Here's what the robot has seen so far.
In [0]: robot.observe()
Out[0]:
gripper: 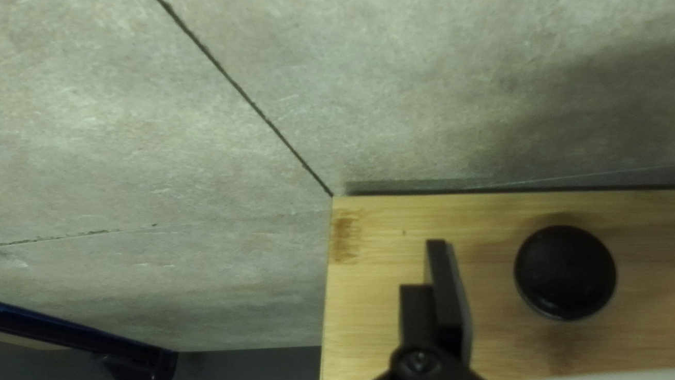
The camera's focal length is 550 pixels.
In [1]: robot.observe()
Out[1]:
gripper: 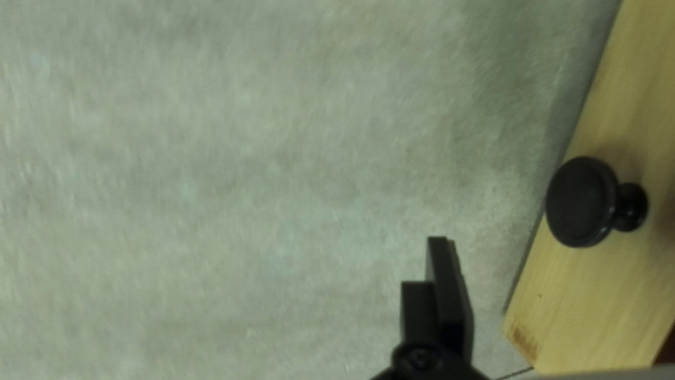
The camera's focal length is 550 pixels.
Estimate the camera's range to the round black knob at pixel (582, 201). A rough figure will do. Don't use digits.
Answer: eighteen centimetres
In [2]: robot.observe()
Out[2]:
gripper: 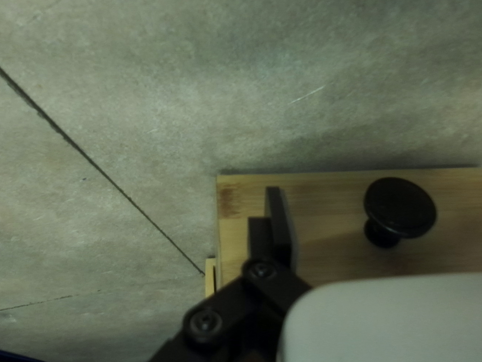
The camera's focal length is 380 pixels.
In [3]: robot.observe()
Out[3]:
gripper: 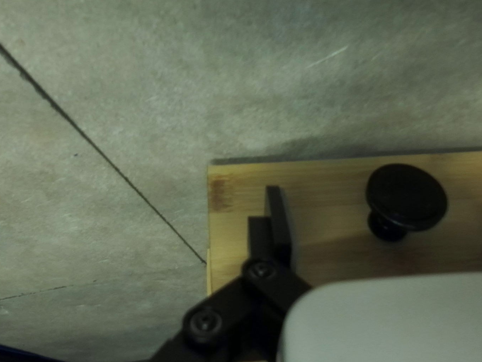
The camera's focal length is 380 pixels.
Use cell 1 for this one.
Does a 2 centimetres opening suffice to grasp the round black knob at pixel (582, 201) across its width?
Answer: no
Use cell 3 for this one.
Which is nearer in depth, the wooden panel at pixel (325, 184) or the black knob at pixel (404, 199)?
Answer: the black knob
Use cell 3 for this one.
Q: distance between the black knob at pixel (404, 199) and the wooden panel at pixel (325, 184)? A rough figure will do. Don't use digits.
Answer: four centimetres
